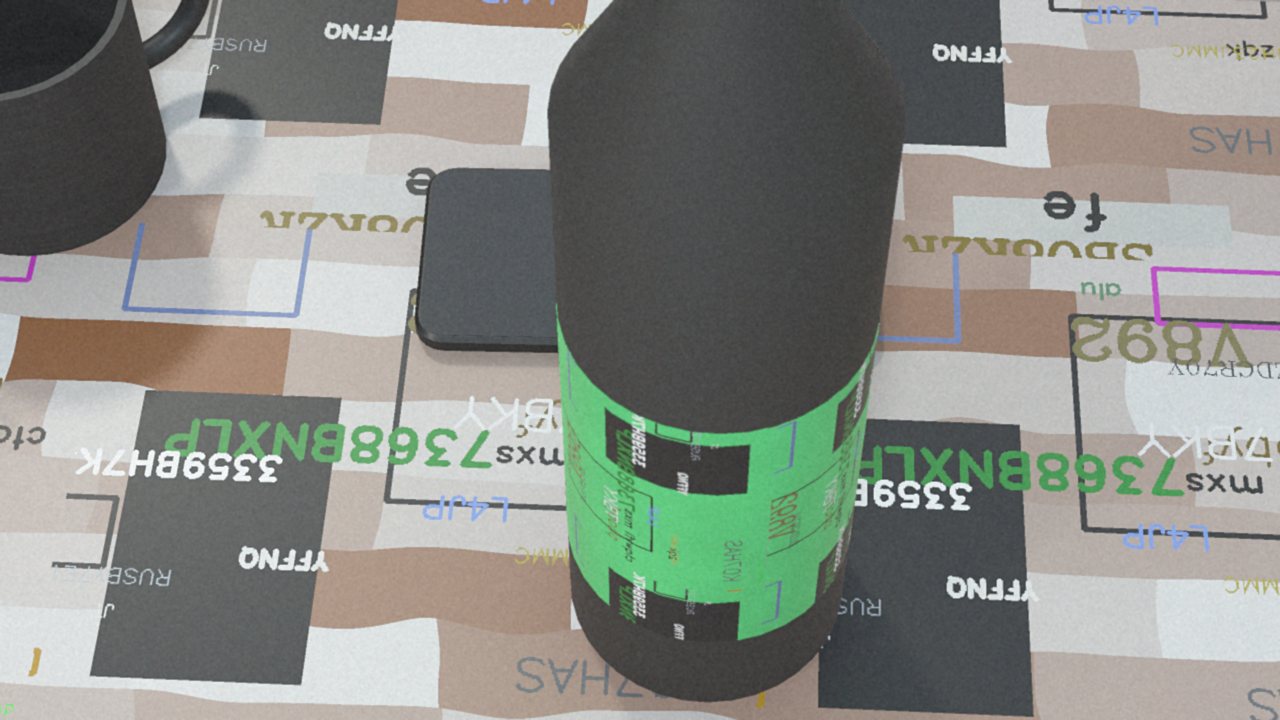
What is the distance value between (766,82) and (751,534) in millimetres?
169

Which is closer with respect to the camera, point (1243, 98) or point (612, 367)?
point (612, 367)

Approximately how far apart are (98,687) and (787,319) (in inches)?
11.41

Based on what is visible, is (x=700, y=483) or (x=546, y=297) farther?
(x=546, y=297)

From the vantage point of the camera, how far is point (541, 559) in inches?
31.33

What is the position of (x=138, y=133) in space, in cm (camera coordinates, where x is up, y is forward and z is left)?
(7.9, 85.6, 17.5)

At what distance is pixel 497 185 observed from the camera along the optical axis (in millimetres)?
874

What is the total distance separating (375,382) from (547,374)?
59mm

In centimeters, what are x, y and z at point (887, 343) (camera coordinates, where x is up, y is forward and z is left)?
(0.6, 84.4, -8.5)

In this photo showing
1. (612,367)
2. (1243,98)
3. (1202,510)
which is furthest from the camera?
(1243,98)

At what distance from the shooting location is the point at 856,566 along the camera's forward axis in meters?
0.794

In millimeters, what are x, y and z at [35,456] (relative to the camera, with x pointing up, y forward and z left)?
(-32, 819, 202)

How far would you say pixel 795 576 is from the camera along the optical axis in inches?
28.17

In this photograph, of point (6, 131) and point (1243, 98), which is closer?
point (6, 131)

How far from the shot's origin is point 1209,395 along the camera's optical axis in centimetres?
83.2

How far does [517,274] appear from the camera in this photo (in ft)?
2.792

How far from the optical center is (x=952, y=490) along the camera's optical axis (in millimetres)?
811

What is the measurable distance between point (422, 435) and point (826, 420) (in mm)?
211

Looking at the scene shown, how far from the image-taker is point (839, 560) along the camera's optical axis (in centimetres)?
74.1

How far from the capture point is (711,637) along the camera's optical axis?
73.1 cm

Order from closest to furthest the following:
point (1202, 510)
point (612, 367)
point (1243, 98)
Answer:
1. point (612, 367)
2. point (1202, 510)
3. point (1243, 98)

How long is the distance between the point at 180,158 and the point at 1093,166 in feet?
1.090

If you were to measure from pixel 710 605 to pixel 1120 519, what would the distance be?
0.165 meters
